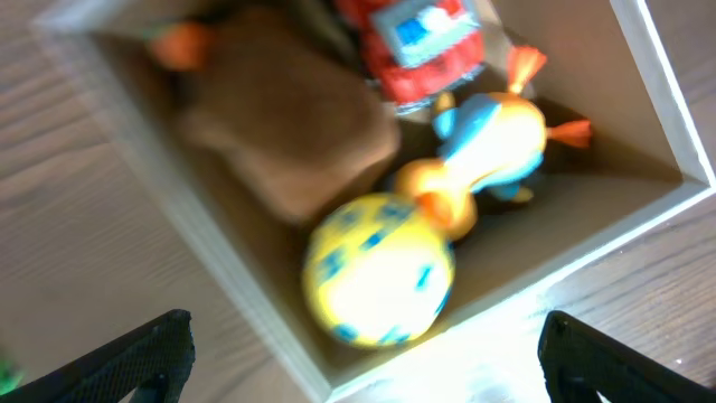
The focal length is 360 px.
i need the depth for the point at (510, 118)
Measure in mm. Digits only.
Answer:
188
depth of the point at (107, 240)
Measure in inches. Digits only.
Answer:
10.0
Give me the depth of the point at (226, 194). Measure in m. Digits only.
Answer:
0.174
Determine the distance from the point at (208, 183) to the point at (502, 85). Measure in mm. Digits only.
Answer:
185
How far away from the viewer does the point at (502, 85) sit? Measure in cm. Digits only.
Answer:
23.0
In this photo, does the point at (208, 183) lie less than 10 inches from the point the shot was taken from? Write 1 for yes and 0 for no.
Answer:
1
